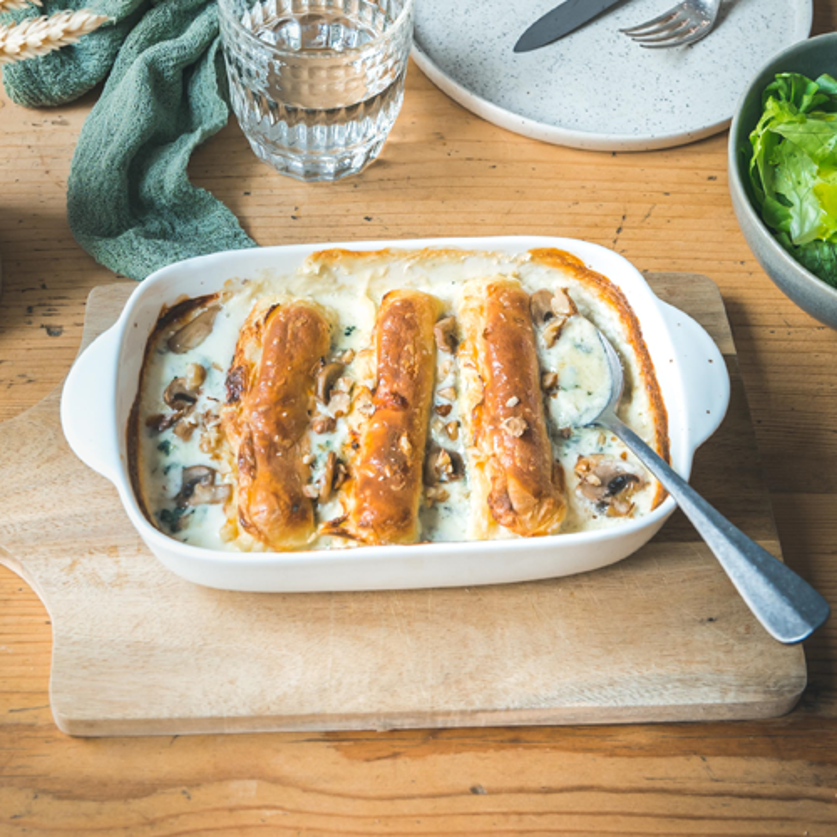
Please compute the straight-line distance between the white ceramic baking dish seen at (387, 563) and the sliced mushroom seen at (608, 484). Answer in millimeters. around 119 millimeters
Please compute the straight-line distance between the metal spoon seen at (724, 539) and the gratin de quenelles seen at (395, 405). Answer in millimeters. around 172 millimeters
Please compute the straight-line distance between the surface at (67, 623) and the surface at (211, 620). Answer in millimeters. around 68 millimeters
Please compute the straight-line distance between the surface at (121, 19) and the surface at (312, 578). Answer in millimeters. around 390 millimeters
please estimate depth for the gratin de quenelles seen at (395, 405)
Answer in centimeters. around 66.0 centimeters
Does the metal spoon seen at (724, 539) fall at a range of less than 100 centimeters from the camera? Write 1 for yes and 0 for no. 1
